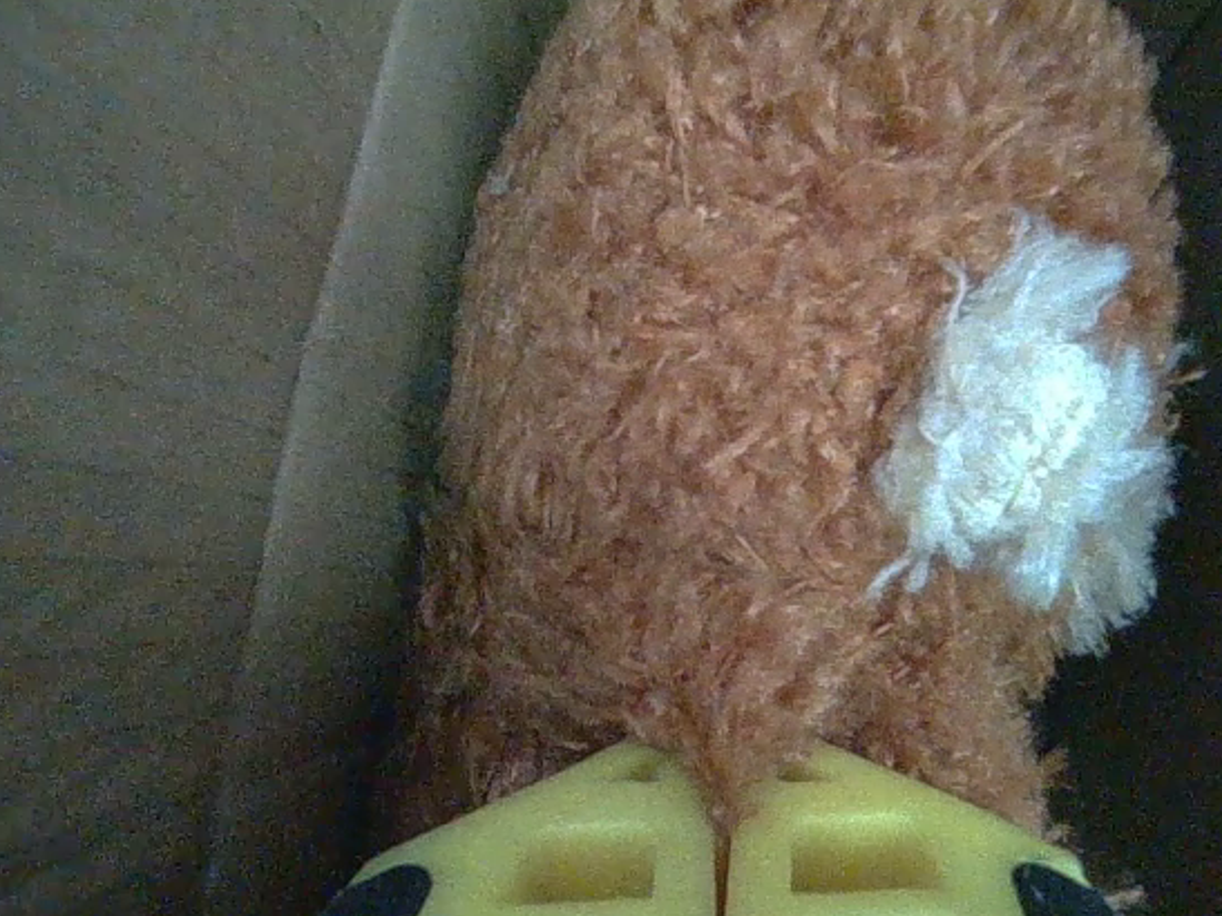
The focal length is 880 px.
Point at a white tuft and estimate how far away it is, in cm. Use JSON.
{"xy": [1026, 434], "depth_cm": 8.5}
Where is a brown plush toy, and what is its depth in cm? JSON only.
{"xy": [769, 387], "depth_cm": 8.3}
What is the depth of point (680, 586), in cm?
8.1
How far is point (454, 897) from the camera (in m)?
0.060
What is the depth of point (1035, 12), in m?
0.097
